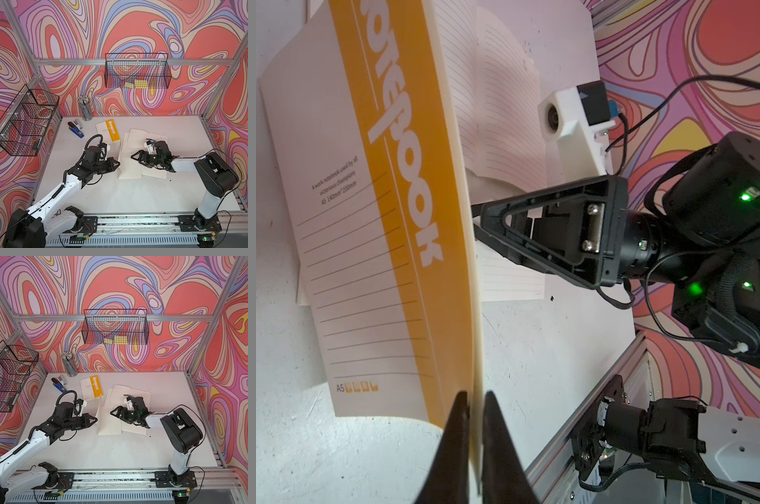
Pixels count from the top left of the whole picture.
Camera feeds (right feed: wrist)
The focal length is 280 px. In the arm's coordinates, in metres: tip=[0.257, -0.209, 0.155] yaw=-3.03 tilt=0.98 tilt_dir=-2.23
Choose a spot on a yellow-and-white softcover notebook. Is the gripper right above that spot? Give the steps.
Yellow-and-white softcover notebook: pixel (401, 244)
Going straight down, the gripper lands at: (390, 376)
Error right in the image ≈ -0.013 m, ignoring height (the point only appears right of the landing spot because of the viewpoint)
Error up in the image ≈ 0.054 m
Image right, in the arm's axes = (cos(yaw), sin(yaw)) = (cos(-3.03), sin(-3.03)) = (-0.994, -0.111)
Image up, in the arm's axes = (-sin(yaw), cos(yaw)) = (0.111, -0.994)
Move = error right × image right + error up × image up = -0.013 × (-0.994, -0.111) + 0.054 × (0.111, -0.994) = (0.019, -0.052) m
Goal = tip + move = (0.257, -0.209) + (0.019, -0.052) = (0.276, -0.261) m
Distance to move = √(0.019² + (-0.052)²) = 0.055 m
Lined up (within 0.02 m)? 0.055 ≥ 0.02, so no
